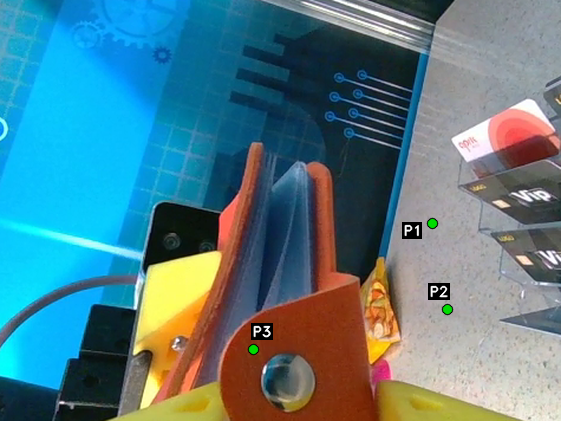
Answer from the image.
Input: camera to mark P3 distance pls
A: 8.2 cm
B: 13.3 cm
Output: A
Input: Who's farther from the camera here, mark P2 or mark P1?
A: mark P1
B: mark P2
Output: A
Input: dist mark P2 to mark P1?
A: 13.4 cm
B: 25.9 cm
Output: A
